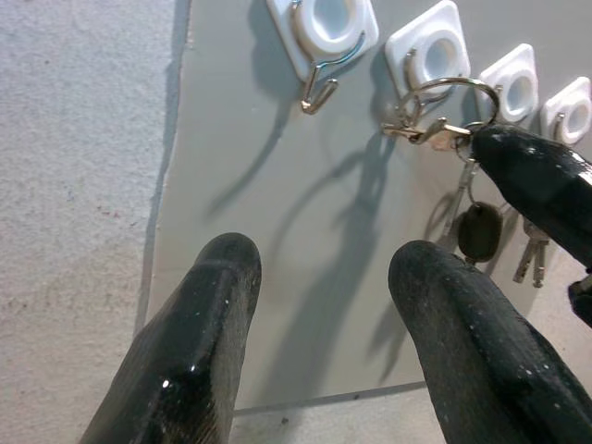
depth at pixel (x=533, y=70):
7.7 inches.
range to pixel (x=504, y=128):
6.3 inches.
pixel (x=169, y=158) ↔ pixel (x=461, y=351) distance:
4.7 inches.
depth to pixel (x=219, y=162):
5.9 inches.
pixel (x=48, y=287) z-depth:
5.6 inches.
